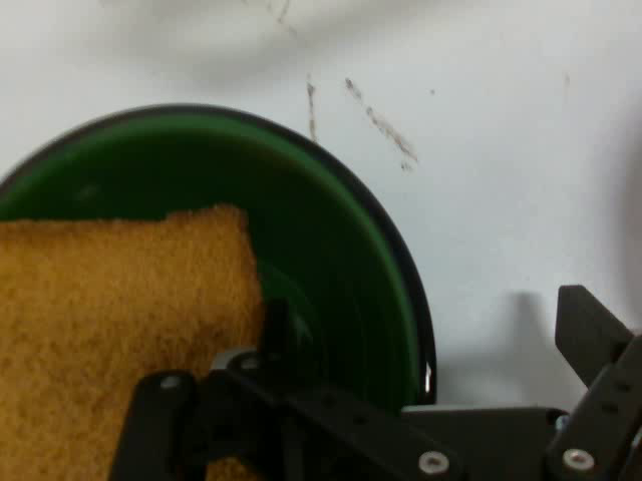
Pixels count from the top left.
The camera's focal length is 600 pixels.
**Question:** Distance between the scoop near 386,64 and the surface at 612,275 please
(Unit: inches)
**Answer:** no scoop in view

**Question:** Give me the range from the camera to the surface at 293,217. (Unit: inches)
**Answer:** 7.3 inches

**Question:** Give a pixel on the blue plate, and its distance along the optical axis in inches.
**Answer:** blue plate not visible

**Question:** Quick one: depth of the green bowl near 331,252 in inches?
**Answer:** 7.2 inches

